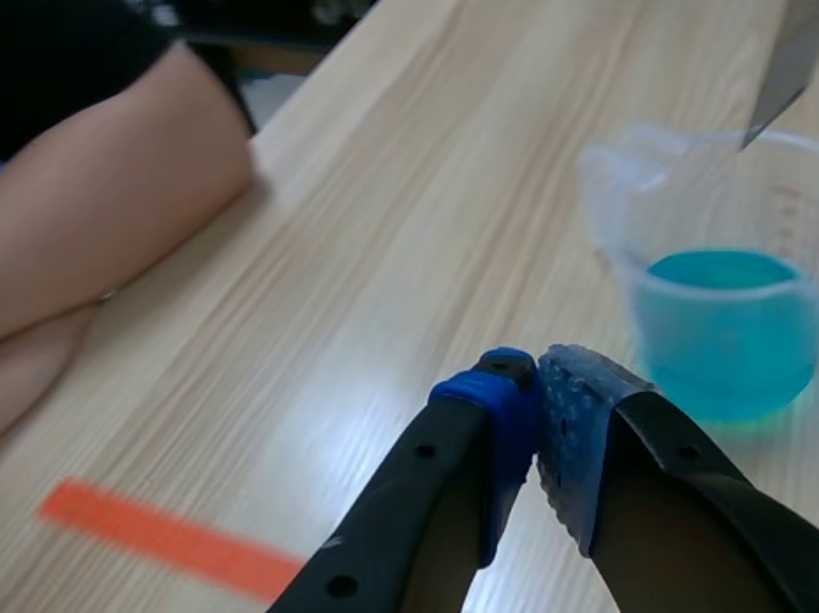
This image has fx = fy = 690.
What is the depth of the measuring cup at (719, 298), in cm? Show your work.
Physical span ≈ 11.4 cm
Opposite edges: (713, 419), (729, 131)
Span in pixels = √((729 − 713)² + (419 − 131)²) = 288 px
Depth = focal length × physical span ÷ span in pixels = 690 × 11.4 ÷ 288 = 27.3 cm
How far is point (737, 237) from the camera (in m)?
0.295
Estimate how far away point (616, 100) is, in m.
0.459
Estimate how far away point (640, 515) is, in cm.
9.2
